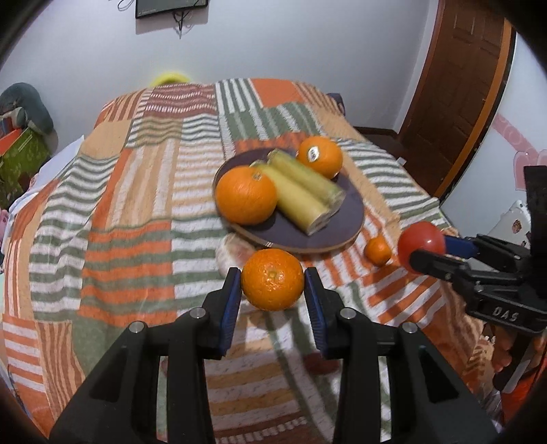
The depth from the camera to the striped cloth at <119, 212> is 205 mm.
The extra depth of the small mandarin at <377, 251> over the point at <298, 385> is 89 mm.
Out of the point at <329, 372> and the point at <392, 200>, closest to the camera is the point at <329, 372>.
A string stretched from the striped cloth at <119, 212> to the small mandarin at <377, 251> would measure 307 mm.
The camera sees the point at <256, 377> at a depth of 129 mm.
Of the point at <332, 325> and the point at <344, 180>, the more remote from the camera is the point at <344, 180>.
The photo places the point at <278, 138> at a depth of 367 mm.
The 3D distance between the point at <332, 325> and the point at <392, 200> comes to 288 mm.
